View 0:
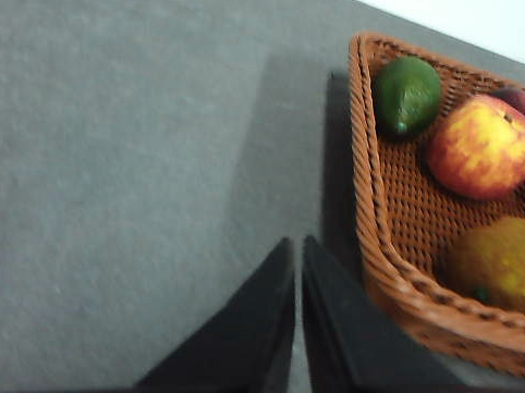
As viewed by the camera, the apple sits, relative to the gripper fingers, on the right.
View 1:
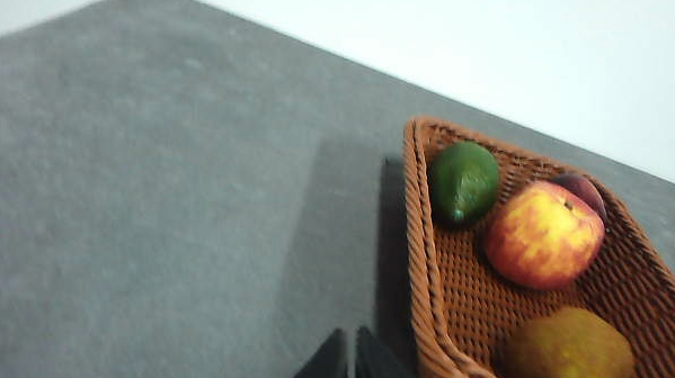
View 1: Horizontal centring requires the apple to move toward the left.
